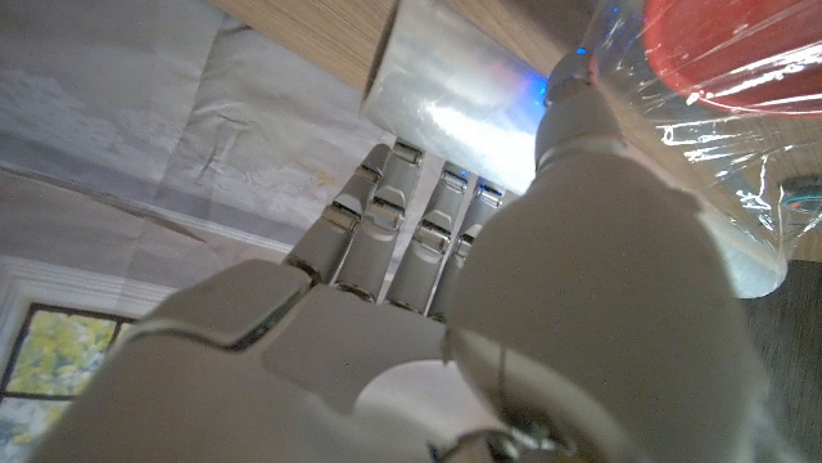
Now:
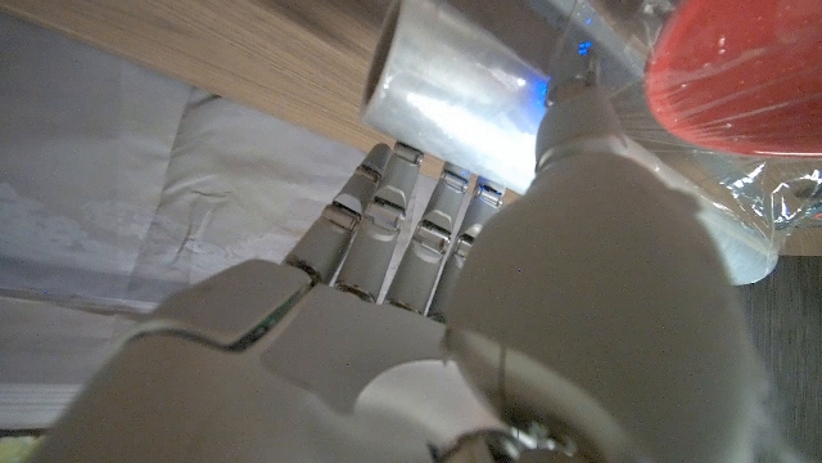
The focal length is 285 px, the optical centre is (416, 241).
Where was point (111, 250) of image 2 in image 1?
[143, 157]
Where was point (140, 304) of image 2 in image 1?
[166, 212]
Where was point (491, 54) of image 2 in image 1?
moved
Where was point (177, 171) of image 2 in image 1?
[206, 94]
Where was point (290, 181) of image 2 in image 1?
[310, 121]
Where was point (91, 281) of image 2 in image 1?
[124, 183]
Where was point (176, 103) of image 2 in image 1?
[209, 28]
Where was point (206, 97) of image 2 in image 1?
[237, 26]
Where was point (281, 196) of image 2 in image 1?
[300, 133]
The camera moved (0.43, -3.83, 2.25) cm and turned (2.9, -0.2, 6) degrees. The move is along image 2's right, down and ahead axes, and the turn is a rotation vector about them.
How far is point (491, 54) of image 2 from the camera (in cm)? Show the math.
Same point in image 1: it moved, so can't triangulate
Depth by eye: about 9.8 cm
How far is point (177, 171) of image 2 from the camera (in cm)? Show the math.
Same point in image 1: (206, 94)
Lens distortion: small, but non-square pixels can throw off triangulation
Depth by eye: about 27.2 cm
